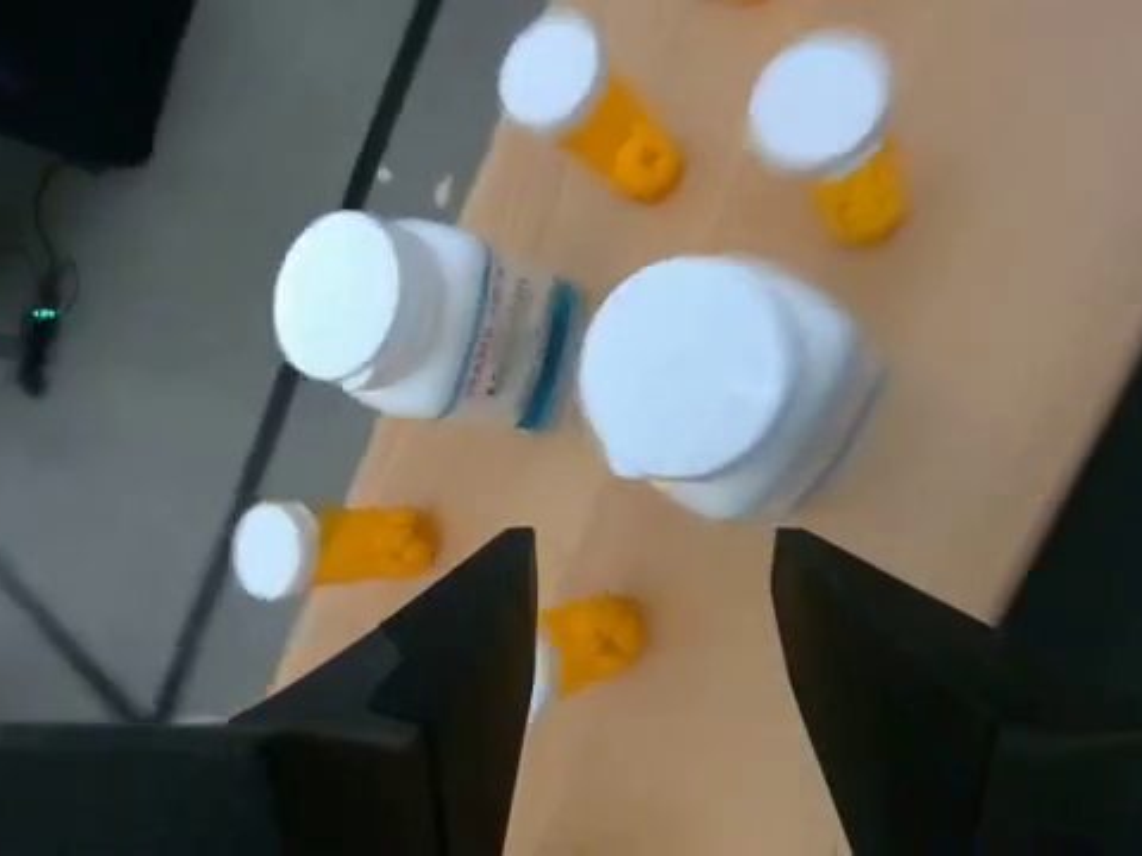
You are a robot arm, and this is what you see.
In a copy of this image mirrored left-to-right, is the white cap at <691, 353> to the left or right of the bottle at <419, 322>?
left
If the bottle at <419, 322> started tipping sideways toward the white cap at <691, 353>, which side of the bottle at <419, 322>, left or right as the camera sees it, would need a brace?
right
